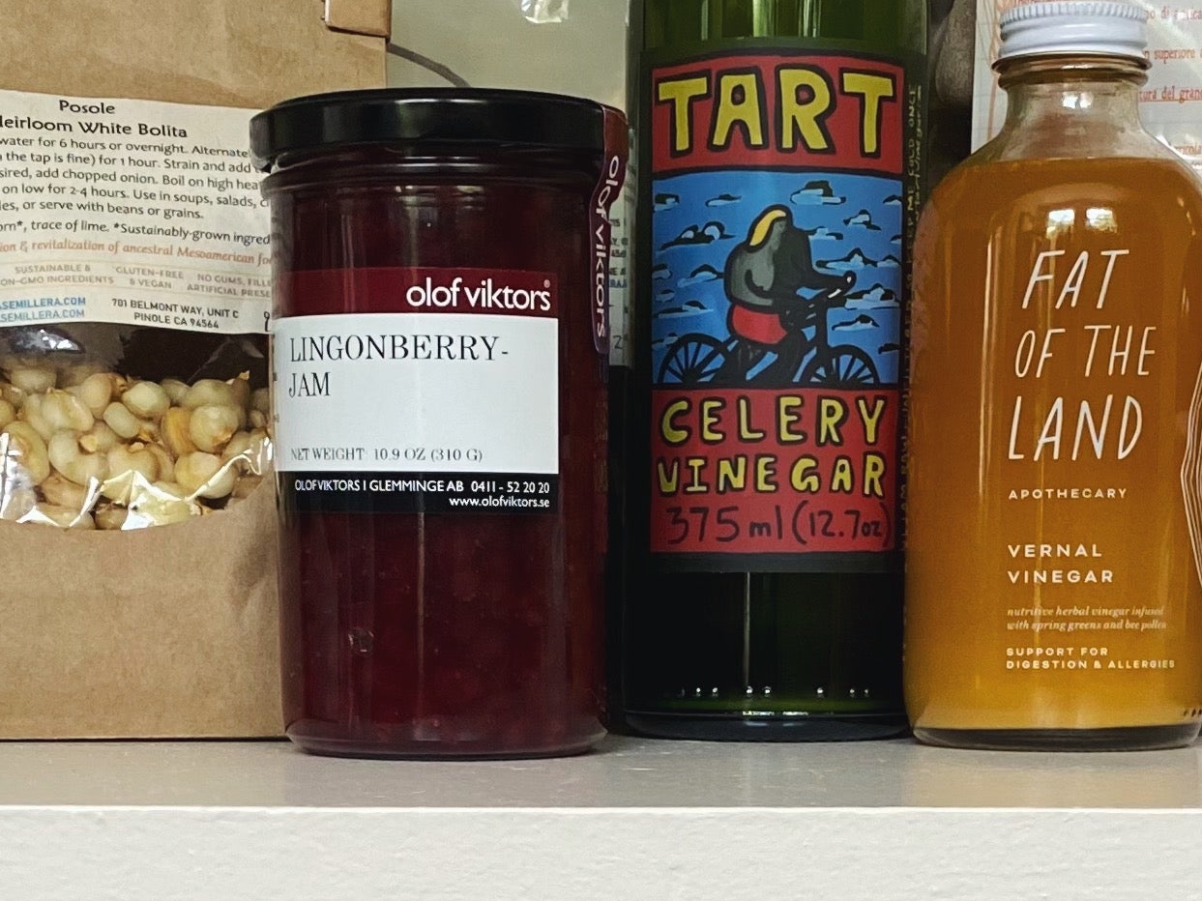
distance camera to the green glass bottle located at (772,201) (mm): 706
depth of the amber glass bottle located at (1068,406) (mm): 674
